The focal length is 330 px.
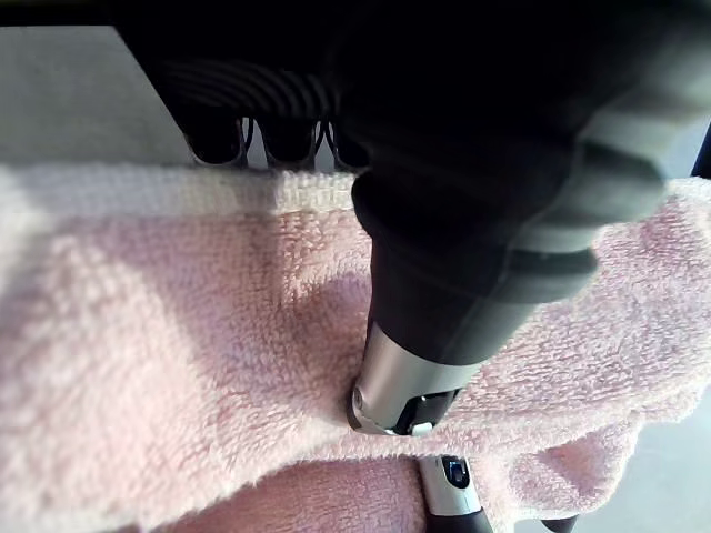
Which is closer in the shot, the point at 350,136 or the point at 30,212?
the point at 350,136

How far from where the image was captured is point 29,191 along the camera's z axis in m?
0.104

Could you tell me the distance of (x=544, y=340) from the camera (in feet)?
0.371

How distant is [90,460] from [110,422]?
1.2 cm

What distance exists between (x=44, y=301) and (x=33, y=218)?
0.028 meters

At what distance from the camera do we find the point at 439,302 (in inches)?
2.62

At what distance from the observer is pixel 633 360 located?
0.370ft

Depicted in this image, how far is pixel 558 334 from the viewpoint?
4.48 inches

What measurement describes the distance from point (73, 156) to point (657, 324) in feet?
0.752

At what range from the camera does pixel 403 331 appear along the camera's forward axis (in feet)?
0.236

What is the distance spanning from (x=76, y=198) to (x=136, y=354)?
0.178 feet

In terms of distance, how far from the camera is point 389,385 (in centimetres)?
7.5

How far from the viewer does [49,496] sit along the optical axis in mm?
94

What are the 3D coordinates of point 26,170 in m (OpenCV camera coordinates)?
(-0.108, -0.034, 0.105)

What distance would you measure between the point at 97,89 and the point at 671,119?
0.538ft

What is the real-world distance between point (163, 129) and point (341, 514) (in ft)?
0.512

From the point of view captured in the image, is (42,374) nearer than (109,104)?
Yes

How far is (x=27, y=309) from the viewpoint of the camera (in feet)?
0.314

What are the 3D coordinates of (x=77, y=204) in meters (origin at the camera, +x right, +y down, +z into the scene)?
(-0.092, -0.023, 0.107)

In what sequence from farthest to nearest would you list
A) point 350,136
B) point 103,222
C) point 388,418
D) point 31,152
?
1. point 31,152
2. point 103,222
3. point 388,418
4. point 350,136

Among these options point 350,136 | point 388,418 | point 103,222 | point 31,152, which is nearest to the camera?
point 350,136

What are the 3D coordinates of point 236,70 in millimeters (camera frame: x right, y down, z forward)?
(-27, -44, 71)

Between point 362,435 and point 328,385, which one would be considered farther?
point 362,435
